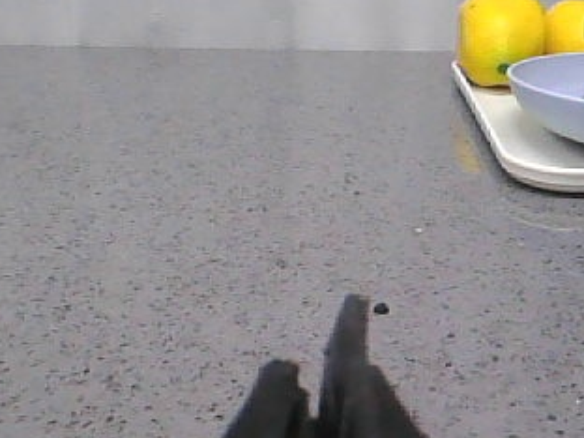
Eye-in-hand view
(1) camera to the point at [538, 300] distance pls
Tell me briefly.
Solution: I'd say 35.0 cm.
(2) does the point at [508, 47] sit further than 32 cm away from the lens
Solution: Yes.
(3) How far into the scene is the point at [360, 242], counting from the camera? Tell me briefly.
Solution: About 40.4 cm from the camera.
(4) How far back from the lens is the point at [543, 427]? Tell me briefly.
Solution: Its depth is about 27.3 cm.
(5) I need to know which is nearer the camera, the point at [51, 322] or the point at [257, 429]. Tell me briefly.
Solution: Pretty sure it's the point at [257, 429].
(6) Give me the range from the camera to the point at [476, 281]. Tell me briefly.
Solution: It's 36.6 cm away.
